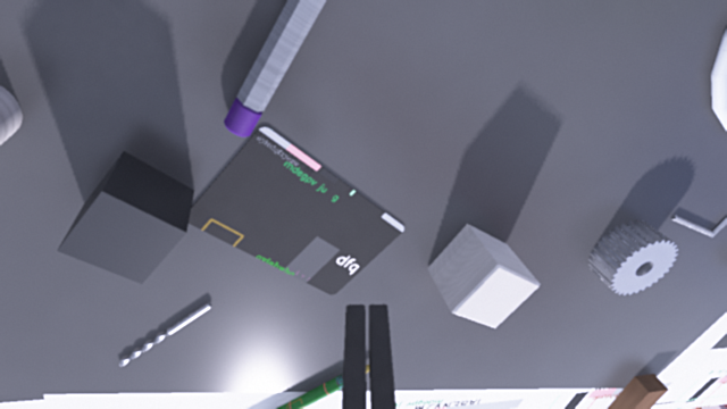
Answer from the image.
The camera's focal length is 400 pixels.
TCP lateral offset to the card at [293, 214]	Left 31 mm.
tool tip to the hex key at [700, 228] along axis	126 mm.
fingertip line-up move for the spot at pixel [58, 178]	Left 111 mm, up 28 mm.
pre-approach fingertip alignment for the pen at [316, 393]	Left 30 mm, down 132 mm.
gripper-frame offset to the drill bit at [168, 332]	Left 95 mm, down 58 mm, forward 53 mm.
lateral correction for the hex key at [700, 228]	Right 213 mm.
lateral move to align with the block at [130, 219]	Left 77 mm.
